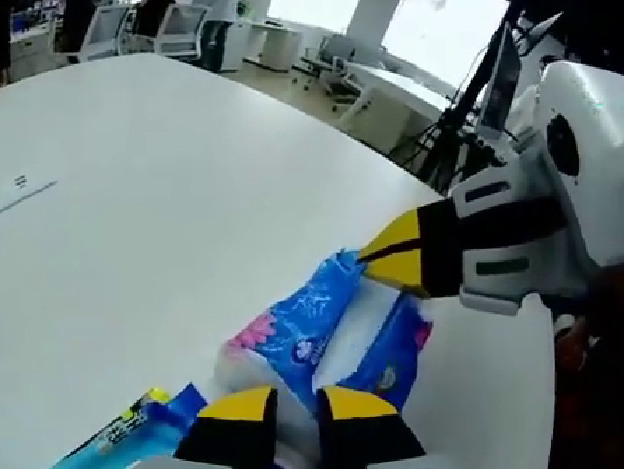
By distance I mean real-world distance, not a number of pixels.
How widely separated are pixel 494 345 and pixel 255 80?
12.643ft

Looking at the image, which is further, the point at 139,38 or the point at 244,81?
the point at 244,81

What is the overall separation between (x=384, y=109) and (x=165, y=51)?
6.460 feet

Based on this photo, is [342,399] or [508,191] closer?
[342,399]

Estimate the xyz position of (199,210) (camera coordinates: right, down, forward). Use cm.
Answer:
(-10.0, -2.2, 25.1)

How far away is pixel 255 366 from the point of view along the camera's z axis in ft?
0.389

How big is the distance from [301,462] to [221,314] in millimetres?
113

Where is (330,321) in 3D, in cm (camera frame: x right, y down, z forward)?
(0.9, 4.2, 14.1)

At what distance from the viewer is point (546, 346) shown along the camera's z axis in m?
0.278

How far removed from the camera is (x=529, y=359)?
0.251 metres

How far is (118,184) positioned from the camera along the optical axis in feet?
0.795

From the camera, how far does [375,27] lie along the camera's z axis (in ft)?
11.931

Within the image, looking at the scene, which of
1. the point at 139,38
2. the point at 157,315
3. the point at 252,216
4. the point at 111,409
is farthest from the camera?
the point at 139,38

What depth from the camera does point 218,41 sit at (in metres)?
2.805

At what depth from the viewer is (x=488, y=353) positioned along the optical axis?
238 mm

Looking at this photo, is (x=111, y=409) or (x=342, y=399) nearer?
(x=342, y=399)

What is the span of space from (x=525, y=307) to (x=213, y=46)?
3.643m

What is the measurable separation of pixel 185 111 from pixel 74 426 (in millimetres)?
430

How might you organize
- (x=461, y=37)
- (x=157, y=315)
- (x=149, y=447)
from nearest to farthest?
(x=149, y=447) < (x=157, y=315) < (x=461, y=37)

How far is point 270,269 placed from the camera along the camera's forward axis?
0.230 meters

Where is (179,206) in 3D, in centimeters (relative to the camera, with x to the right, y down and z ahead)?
(-11.8, -2.7, 24.7)

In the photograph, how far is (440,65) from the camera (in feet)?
11.557

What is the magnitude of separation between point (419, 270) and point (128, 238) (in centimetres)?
21.0
